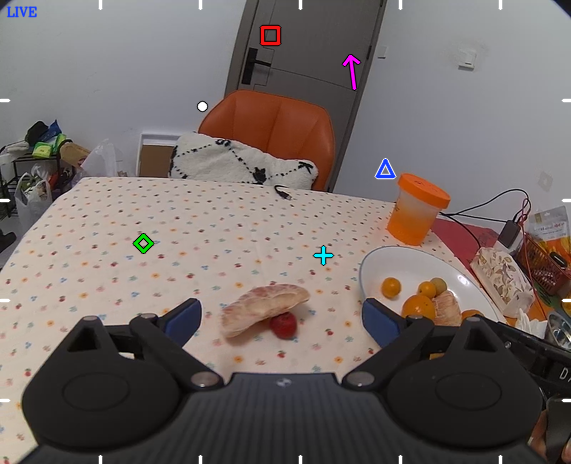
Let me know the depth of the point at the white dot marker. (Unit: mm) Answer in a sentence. The point at the white dot marker appears at a camera distance of 1387 mm.
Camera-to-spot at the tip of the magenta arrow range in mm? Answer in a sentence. As far as I can tell, the spot at the tip of the magenta arrow is 1372 mm from the camera.
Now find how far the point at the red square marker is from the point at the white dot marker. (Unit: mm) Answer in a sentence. The point at the white dot marker and the point at the red square marker are 590 mm apart.
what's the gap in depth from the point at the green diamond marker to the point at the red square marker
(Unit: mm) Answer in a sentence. Subtracting the depth of the point at the green diamond marker from that of the point at the red square marker gives 930 mm.
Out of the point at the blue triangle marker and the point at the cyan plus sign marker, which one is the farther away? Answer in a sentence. As for the point at the blue triangle marker and the point at the cyan plus sign marker, the farther away is the point at the blue triangle marker.
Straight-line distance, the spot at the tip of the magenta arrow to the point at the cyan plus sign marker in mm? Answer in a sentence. As the crow flies, the spot at the tip of the magenta arrow to the point at the cyan plus sign marker is 1617 mm.
